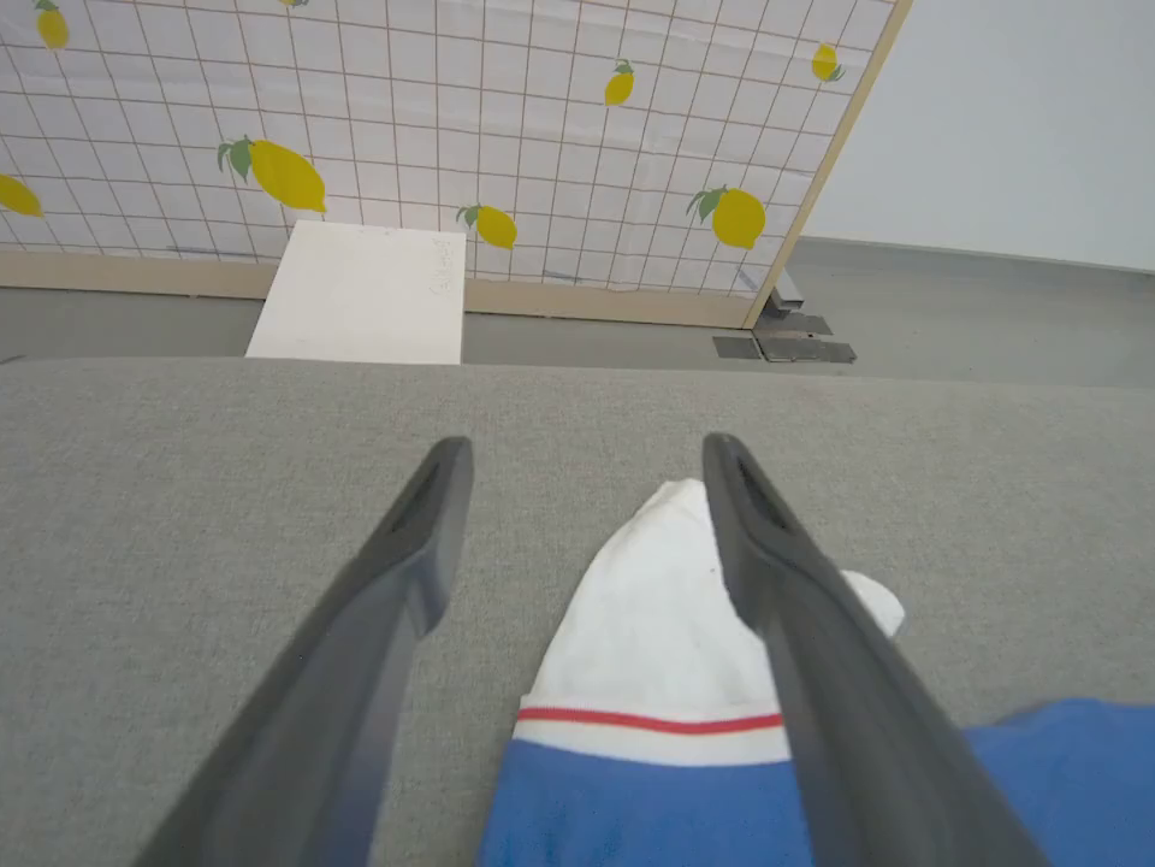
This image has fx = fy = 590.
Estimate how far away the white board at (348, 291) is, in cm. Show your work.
Actual size ≈ 19.4 cm
Edge pixels: (271, 288), (462, 296)
Size in pixels = √((462 − 271)² + (296 − 288)²) = 191 px
Distance from the camera = focal length × actual size ÷ size in pixels = 590 × 19.4 ÷ 191 = 59.9 cm
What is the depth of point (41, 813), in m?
0.178
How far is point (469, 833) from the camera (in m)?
0.189
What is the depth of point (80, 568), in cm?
22.7
